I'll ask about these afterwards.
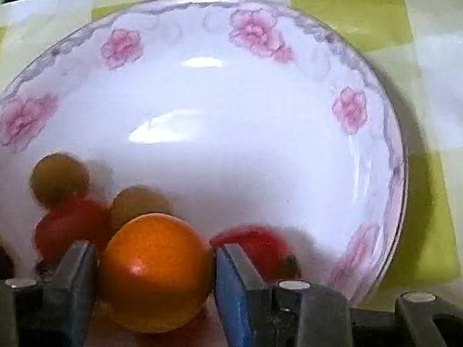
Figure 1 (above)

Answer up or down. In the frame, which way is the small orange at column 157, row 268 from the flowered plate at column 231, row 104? down
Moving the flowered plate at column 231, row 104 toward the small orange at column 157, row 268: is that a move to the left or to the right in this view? left
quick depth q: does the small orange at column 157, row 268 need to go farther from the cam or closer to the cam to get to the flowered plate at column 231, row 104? farther
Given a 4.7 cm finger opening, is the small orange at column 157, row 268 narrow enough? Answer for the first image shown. Yes.
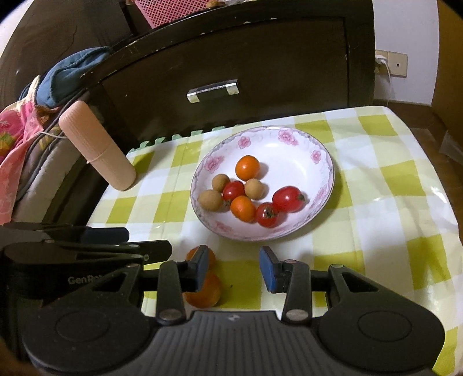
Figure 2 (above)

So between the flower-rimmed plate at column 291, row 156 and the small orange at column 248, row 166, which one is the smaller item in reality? small orange
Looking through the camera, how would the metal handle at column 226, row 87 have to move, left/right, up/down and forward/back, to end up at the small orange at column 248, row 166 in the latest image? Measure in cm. 3.1 right / 13.7 down / 3.7 back
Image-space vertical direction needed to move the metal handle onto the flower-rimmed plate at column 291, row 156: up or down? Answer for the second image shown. down
